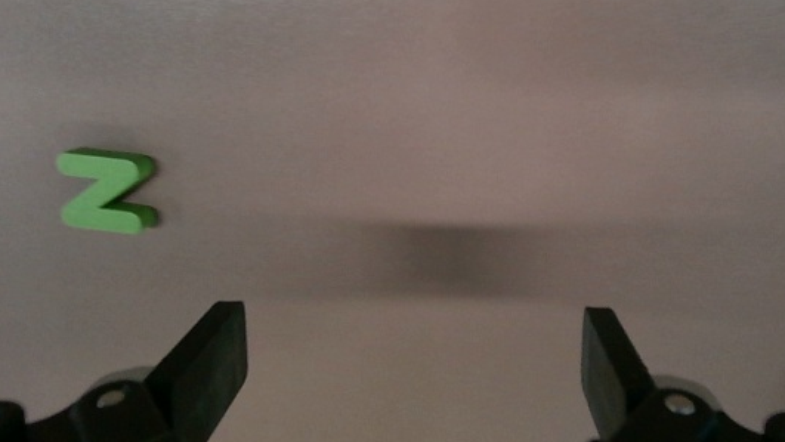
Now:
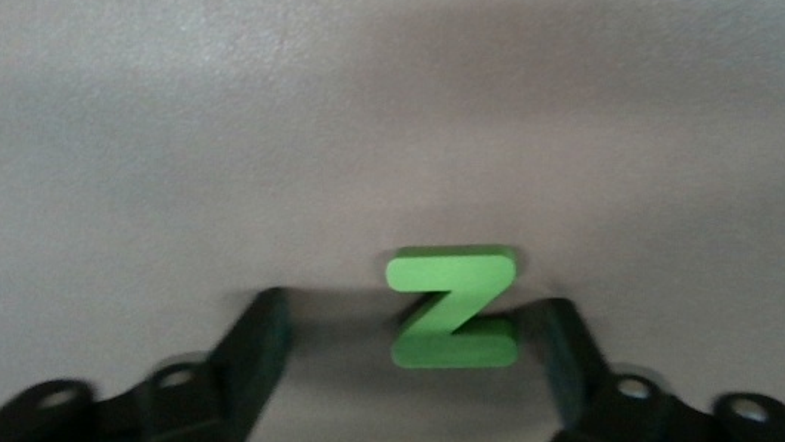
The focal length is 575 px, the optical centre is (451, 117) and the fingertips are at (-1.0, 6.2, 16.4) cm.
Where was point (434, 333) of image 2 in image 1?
[89, 206]
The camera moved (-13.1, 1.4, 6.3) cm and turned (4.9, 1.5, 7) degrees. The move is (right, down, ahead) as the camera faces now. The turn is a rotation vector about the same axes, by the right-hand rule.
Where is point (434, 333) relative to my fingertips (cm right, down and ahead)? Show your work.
Match in image 1: (89, 206)
Lens distortion: small
Corrected for the turn = (89, 206) rotated by (-4.9, -1.5, -7) degrees = (77, 305)
Shift in x = 77 - 434 = -357 px
Pixels from centre = 77 - 451 = -374 px
Depth = (focal length × move right - pixels from centre × move ahead) / shift = (575 × (-13.1) - (-374) × 6.3) / (-357) = (-7532.5 - (-2356.2)) / (-357) = -5176.3 / (-357) = 14.5 cm
Right of the camera = (x - centre x) × depth / focal length = (434 - 451) × 14.5 / 575 = -0.4 cm
Down from the camera = (y - centre y) × depth / focal length = (333 - 117) × 14.5 / 575 = 5.4 cm
From the fingertips = (right, down, depth) - fingertips = (-0.4, 5.4, 14.5) - (-1.0, 6.2, 16.4) = (0.6, -0.8, -1.9) cm
If I closed now, would that point be between the fingertips? yes
